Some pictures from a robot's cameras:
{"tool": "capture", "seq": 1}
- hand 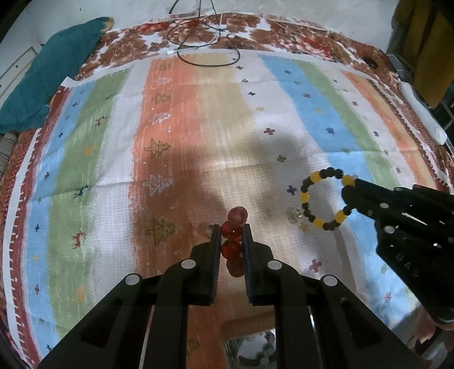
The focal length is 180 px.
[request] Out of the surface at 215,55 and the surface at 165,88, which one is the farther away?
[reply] the surface at 215,55
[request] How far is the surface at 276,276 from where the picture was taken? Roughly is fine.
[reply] 68 mm
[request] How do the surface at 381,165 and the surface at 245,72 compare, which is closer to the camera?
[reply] the surface at 381,165
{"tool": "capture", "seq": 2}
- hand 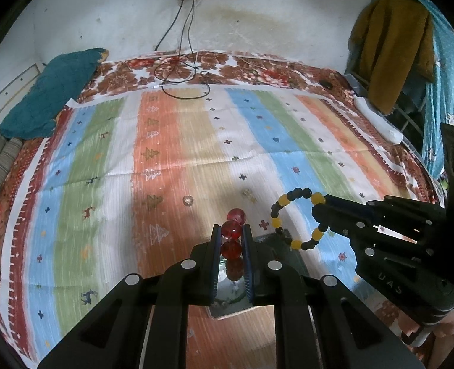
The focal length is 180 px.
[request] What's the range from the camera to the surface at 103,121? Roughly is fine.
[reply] 442 mm
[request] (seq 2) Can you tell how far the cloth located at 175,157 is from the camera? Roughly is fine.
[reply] 393 mm
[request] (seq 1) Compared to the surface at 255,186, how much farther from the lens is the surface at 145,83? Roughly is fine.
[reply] 96 mm
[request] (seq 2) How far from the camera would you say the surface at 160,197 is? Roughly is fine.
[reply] 322 mm
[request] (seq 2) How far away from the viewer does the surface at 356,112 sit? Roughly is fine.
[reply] 822 mm
